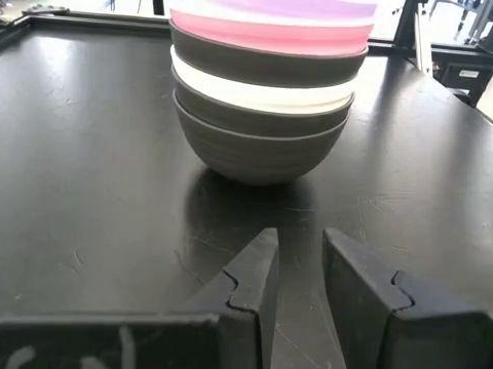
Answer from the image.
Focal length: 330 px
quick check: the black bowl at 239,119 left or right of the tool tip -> left
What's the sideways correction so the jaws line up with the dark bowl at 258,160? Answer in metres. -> 0.020 left
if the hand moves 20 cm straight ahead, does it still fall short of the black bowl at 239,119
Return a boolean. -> false
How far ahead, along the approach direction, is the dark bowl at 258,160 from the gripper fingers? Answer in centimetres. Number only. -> 14.3
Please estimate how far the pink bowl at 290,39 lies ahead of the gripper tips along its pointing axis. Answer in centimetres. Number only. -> 11.7
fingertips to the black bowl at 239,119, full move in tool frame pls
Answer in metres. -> 0.032 left, 0.022 up, 0.132 forward
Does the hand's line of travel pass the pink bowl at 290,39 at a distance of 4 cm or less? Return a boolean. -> false
